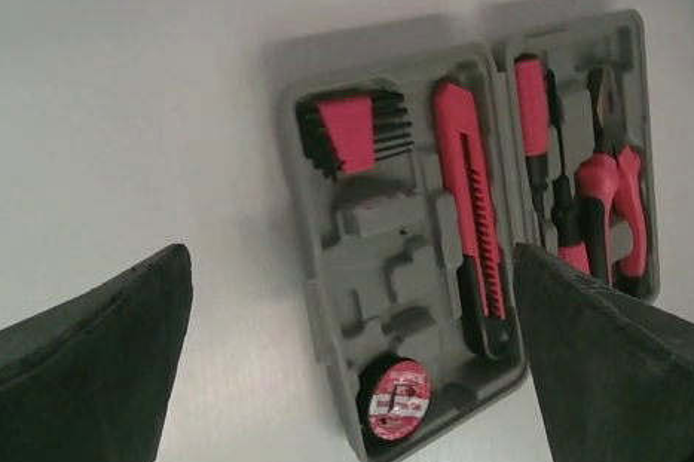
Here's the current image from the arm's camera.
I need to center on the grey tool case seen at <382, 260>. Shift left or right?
right
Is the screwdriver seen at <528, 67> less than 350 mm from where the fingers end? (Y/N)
Y
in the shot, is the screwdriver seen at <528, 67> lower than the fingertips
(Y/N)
N
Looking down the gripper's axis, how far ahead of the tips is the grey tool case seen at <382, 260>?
7.8 cm
